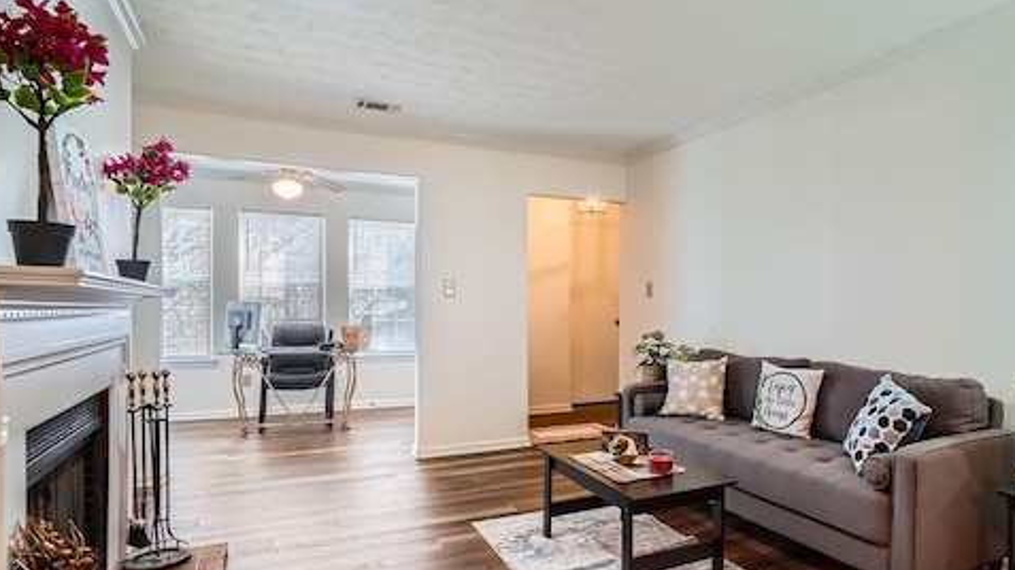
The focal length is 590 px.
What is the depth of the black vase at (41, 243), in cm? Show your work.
Edge pixels: (8, 229), (75, 229)
Physical size ≈ 17.4 cm
Size in the image = 75 − 8 = 67 px
Distance from the camera = focal length × physical size ÷ size in the image = 590 × 17.4 ÷ 67 = 153.2 cm
